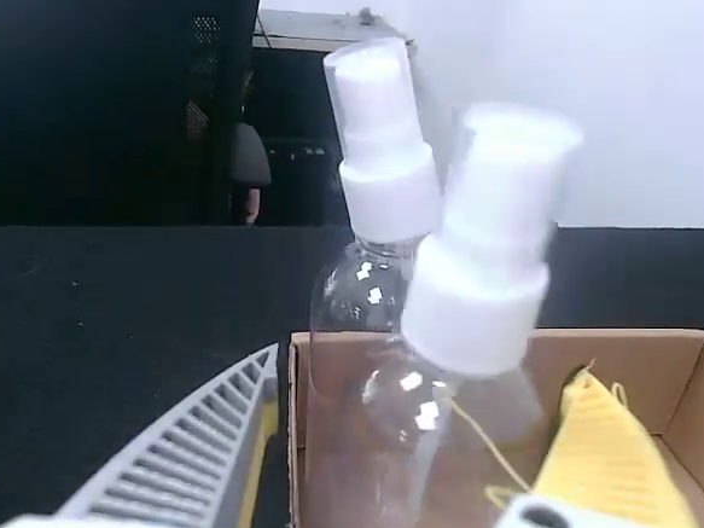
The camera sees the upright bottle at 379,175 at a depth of 12 centimetres.
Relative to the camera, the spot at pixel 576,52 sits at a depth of 114 centimetres.
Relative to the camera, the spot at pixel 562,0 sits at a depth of 118 centimetres.
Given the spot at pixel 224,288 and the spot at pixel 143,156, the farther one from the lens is the spot at pixel 143,156.
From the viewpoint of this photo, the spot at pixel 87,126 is 50 centimetres away.
